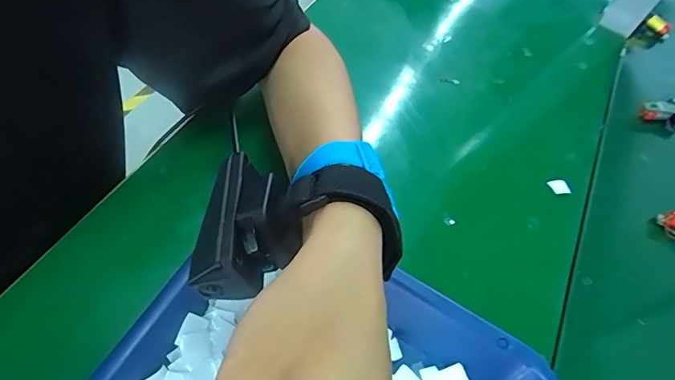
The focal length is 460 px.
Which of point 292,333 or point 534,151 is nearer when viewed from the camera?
point 292,333

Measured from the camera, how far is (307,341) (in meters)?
0.151

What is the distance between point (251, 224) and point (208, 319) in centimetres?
11.5

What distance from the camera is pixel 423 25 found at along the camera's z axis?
1.749ft

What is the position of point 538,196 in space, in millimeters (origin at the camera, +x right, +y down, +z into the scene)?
(187, 7, 447)

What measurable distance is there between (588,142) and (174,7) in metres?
0.445

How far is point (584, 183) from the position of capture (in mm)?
461

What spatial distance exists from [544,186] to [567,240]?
5.6 cm

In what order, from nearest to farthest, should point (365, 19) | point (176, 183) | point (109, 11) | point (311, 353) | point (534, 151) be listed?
point (311, 353) → point (109, 11) → point (176, 183) → point (534, 151) → point (365, 19)

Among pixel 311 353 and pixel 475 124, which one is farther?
pixel 475 124

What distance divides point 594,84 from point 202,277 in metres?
0.540

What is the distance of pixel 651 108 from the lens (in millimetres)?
546

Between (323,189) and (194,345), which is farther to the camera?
(194,345)

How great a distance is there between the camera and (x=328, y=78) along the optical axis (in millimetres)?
302

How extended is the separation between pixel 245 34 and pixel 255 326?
0.204 metres

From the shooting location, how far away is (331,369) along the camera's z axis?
0.150 meters

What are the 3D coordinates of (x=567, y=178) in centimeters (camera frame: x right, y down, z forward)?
(22.0, -1.1, 46.2)

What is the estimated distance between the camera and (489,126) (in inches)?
19.02

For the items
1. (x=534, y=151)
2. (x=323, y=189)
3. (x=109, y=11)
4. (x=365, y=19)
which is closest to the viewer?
(x=323, y=189)

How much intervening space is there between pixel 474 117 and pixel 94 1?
37.6cm

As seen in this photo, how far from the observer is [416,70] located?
49.9 centimetres

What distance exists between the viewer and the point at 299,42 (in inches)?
12.94

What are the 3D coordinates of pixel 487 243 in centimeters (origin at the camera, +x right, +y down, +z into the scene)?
(12.7, 4.6, 40.2)
